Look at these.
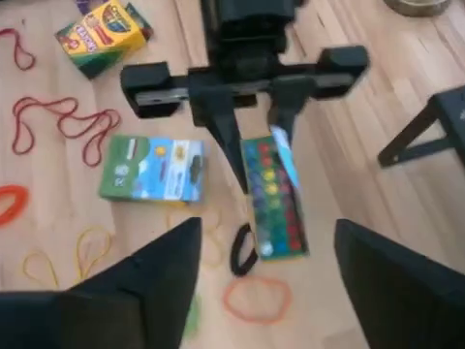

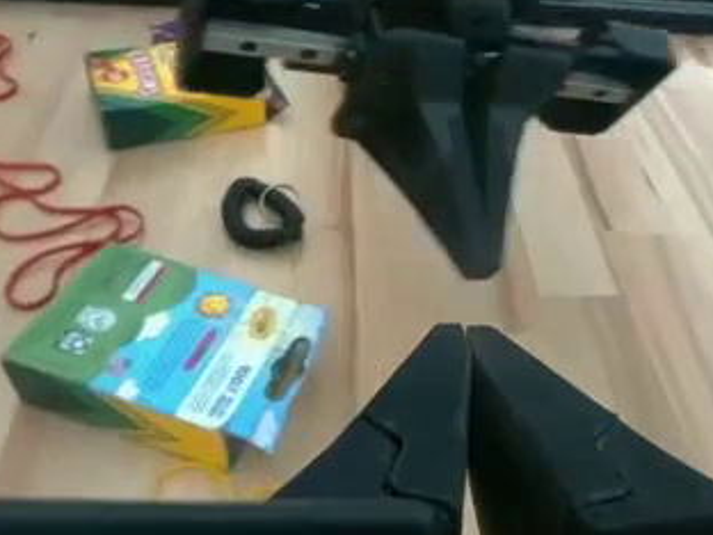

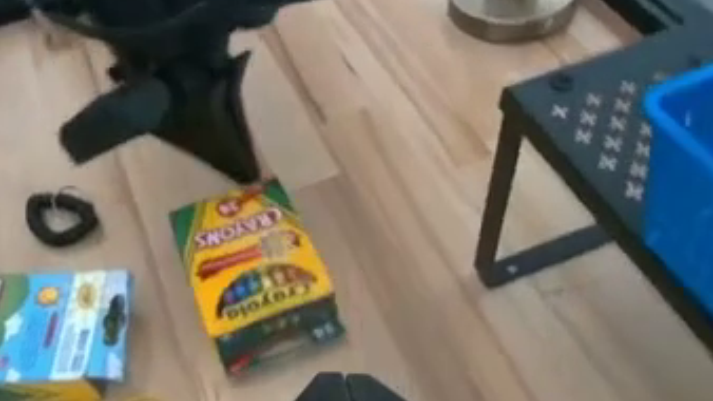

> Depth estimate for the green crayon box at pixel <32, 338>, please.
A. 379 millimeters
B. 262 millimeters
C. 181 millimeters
A.
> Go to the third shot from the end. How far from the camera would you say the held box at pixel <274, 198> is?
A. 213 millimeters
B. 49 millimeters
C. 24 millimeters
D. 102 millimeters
A.
